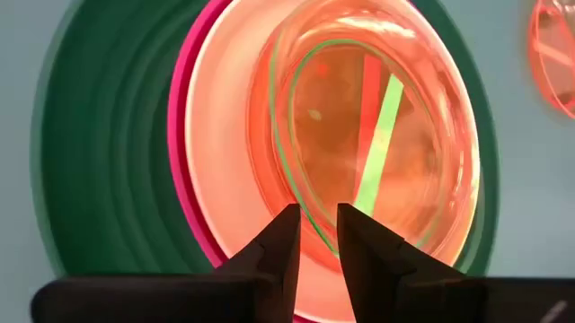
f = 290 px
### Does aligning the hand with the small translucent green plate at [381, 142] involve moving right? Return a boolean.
true

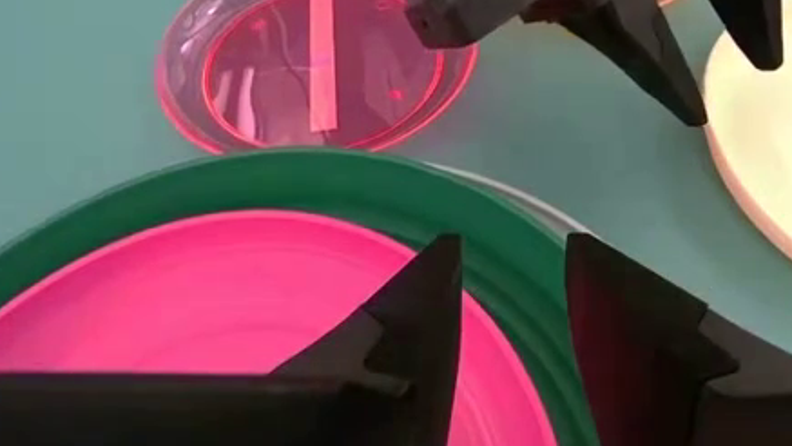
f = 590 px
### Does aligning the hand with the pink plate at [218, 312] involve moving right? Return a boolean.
false

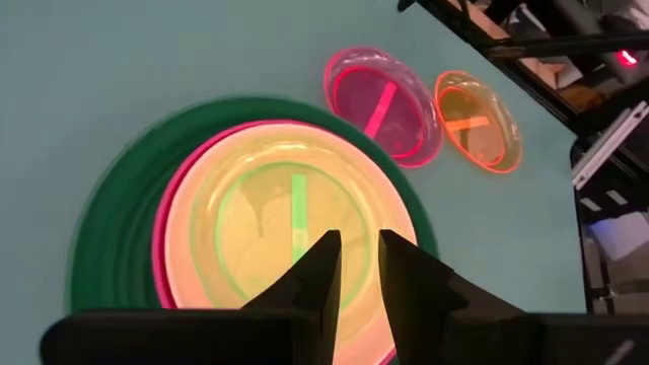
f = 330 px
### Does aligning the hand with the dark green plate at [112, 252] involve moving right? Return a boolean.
false

